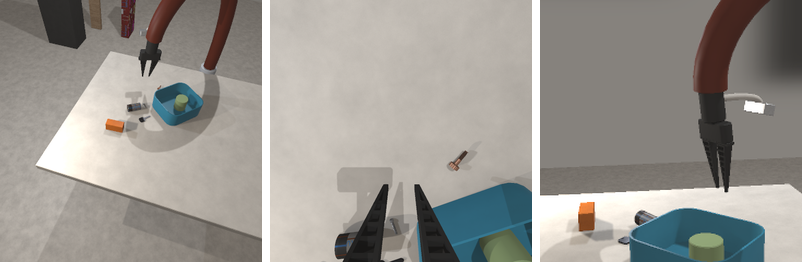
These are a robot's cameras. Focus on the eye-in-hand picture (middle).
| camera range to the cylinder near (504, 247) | 8.9 inches |
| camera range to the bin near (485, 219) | 8.1 inches |
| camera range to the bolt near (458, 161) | 9.2 inches |
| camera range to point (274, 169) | 10.1 inches |
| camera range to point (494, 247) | 9.3 inches |
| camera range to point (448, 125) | 9.2 inches |
